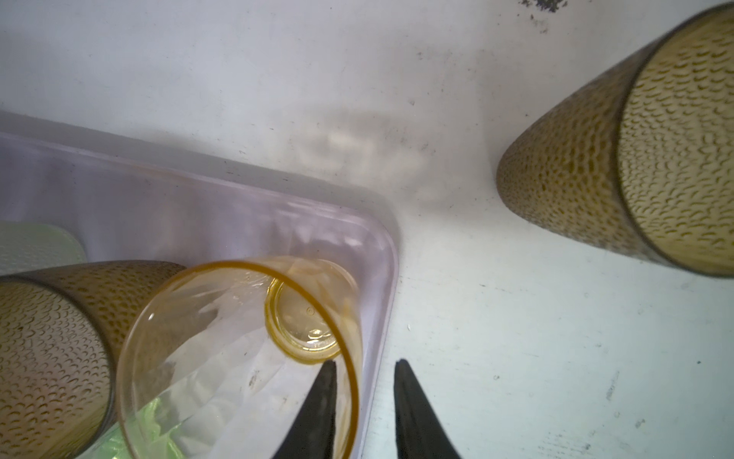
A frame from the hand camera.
- What move in the gripper's own frame would carry the fingertips to the tray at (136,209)? No need to be exact.
- Shift 149 millimeters to the left, 20 millimeters up and 95 millimeters forward.
